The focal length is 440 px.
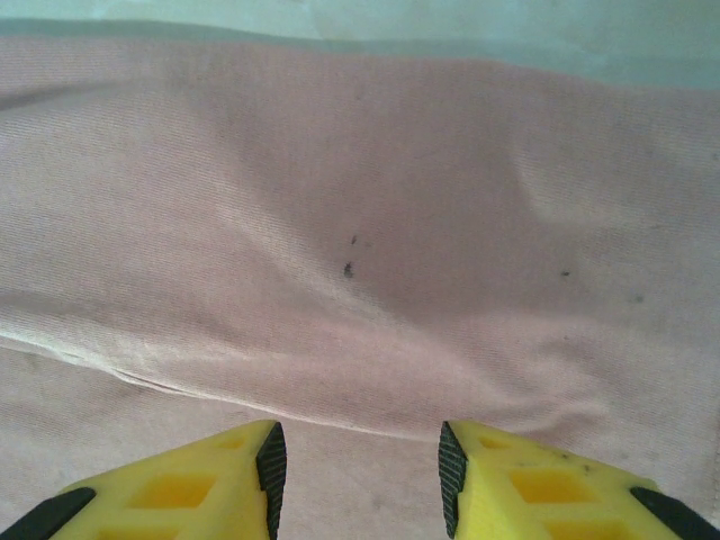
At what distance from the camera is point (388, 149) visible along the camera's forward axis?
0.125 m

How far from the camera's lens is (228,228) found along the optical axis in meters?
0.133

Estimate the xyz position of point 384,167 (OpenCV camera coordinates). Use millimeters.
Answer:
(7, -31, 126)

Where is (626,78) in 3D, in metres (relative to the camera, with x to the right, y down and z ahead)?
(0.071, -0.052, 0.117)

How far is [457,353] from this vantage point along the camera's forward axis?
13.5 centimetres

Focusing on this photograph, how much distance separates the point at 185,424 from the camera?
0.146 meters

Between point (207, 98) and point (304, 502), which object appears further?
point (304, 502)

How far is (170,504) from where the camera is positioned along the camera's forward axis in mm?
67

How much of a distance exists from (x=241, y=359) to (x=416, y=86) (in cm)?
9.7

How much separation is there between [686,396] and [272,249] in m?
0.132

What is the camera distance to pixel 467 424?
0.283 ft

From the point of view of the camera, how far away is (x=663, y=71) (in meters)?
0.115

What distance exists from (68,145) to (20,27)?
35 mm

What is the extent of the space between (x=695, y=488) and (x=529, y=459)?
10.8 cm

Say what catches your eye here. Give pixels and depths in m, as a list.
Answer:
- cloth (338,259): 0.132 m

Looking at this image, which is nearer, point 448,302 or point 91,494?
point 91,494

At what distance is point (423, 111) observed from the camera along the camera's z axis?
0.123 metres

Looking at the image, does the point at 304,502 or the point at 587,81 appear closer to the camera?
the point at 587,81
